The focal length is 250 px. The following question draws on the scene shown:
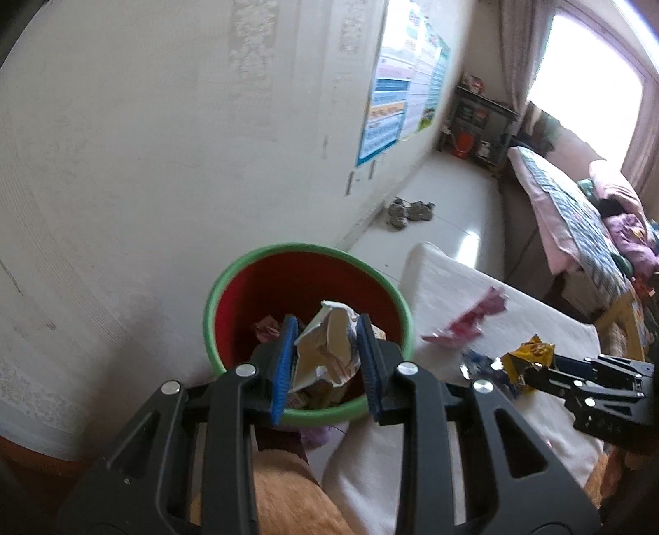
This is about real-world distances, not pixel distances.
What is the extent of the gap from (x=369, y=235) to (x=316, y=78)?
0.824 m

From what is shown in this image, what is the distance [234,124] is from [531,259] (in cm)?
107.2

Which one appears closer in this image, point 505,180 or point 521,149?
point 521,149

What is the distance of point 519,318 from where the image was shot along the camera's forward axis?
0.344 meters

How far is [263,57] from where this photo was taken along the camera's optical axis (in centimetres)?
26.0

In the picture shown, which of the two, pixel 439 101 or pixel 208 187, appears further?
pixel 439 101

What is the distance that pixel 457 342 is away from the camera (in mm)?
267

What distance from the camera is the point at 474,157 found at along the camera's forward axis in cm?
214.8

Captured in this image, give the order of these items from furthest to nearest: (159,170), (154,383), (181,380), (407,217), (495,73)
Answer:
(495,73) > (407,217) > (181,380) > (154,383) > (159,170)

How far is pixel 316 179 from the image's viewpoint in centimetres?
57.5

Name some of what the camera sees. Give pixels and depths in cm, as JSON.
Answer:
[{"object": "yellow wrapper", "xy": [526, 358], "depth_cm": 14.3}, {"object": "red bin", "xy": [246, 312], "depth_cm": 36.2}, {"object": "crumpled snack box", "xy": [325, 349], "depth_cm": 10.6}, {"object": "pink wrapper", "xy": [469, 320], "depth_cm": 30.2}, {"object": "white-covered desk", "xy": [445, 284], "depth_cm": 37.7}]

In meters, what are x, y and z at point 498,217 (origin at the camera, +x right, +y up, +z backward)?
(1.187, 0.291, -1.466)

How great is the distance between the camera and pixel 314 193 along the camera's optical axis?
0.599 meters

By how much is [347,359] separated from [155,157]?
0.283 m

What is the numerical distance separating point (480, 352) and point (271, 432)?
1.391 feet

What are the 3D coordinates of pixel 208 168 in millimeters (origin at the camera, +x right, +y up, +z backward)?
(-162, 123, -300)

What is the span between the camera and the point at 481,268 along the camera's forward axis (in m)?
1.085

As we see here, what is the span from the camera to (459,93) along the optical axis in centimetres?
191.0
